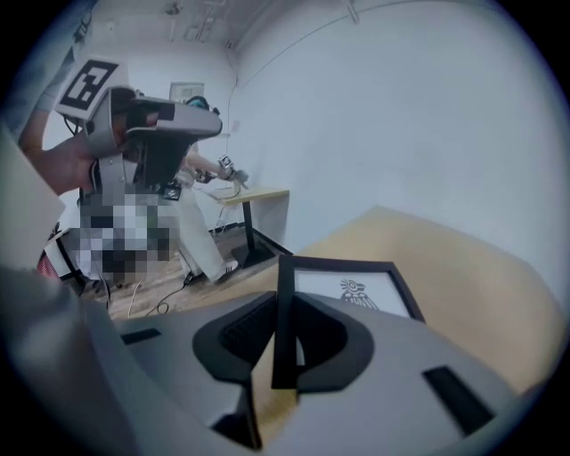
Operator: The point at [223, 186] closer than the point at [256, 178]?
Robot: No
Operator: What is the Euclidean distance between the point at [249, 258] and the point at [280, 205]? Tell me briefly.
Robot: Approximately 0.62 metres.
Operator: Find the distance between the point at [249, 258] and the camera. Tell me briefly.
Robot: About 1.33 metres from the camera.
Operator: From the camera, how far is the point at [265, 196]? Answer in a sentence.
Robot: Its depth is about 0.99 metres.
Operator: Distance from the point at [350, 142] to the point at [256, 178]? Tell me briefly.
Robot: Just about 1.06 metres.
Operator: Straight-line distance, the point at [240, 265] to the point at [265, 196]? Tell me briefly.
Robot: About 0.75 metres.
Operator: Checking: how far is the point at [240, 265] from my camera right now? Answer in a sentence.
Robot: It's roughly 1.28 metres from the lens.
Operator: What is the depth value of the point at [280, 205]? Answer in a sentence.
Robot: The depth is 1.26 metres.
